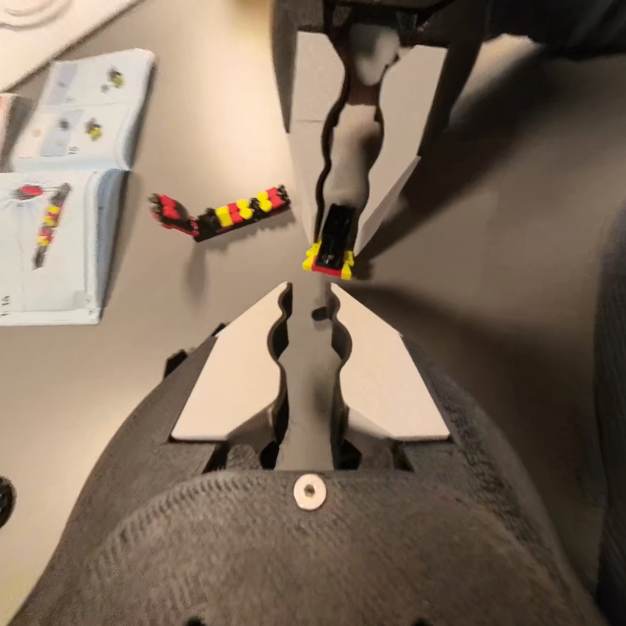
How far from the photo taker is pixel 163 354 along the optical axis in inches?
7.17

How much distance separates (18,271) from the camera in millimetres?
194

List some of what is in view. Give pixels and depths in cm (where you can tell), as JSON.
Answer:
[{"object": "long lego assembly", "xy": [220, 216], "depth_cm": 19.4}, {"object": "open instruction booklet", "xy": [67, 189], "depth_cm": 19.4}, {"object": "desk", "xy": [200, 335]}]

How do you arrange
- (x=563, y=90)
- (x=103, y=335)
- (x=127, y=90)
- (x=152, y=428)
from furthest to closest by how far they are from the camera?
(x=127, y=90), (x=563, y=90), (x=103, y=335), (x=152, y=428)

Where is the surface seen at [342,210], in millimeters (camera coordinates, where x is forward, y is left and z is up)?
(175, -20, 68)

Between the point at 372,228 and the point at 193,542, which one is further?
the point at 372,228

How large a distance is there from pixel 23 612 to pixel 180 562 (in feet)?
0.094

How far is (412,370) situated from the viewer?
0.082 m

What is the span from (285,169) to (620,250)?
24.4 centimetres

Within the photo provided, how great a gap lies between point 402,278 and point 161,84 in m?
0.287

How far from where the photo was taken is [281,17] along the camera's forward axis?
0.399 ft

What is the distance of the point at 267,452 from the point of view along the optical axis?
16.1cm

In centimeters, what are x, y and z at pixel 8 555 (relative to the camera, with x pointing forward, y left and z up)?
(15.5, 18.0, -14.3)

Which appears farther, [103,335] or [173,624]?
[103,335]

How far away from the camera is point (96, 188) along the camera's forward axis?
0.194 meters

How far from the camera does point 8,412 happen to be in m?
0.177

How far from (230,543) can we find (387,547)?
26 mm

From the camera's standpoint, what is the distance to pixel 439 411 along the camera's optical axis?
7.0 centimetres
